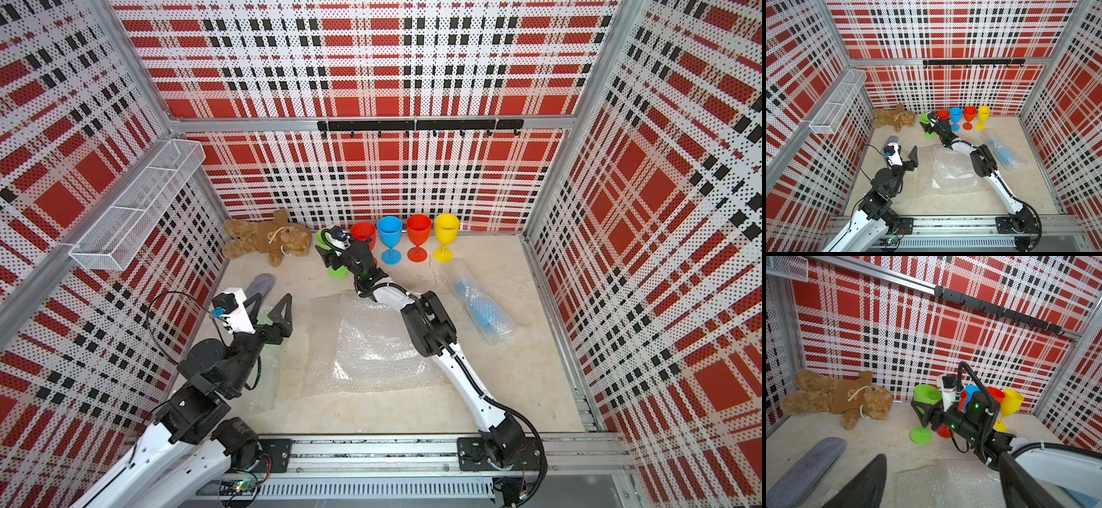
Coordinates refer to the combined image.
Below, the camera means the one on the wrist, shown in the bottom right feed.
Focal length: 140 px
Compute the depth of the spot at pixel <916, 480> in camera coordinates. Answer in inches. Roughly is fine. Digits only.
15
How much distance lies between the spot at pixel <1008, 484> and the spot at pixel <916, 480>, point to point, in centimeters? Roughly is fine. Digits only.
37
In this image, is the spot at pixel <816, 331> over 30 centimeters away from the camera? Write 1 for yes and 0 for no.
1
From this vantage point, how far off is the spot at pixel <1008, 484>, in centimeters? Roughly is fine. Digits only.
8
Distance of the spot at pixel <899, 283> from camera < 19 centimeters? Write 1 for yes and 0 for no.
0
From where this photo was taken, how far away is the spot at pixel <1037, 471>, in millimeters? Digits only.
267
